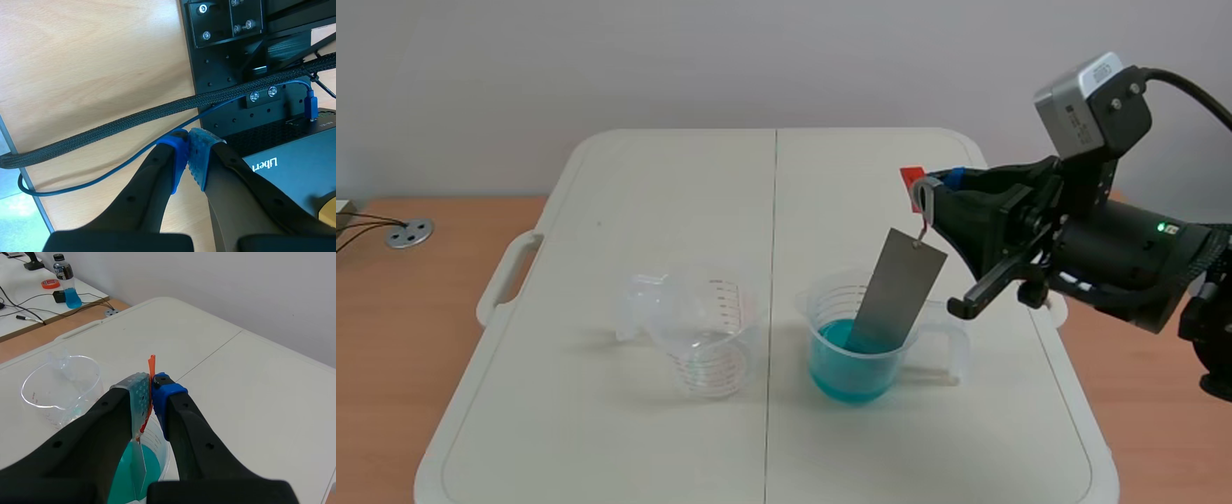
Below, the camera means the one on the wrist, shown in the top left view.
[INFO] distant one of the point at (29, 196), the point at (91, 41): the point at (29, 196)
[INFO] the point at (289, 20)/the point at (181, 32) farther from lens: the point at (181, 32)
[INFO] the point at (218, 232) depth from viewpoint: 343 millimeters
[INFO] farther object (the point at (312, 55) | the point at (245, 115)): the point at (245, 115)
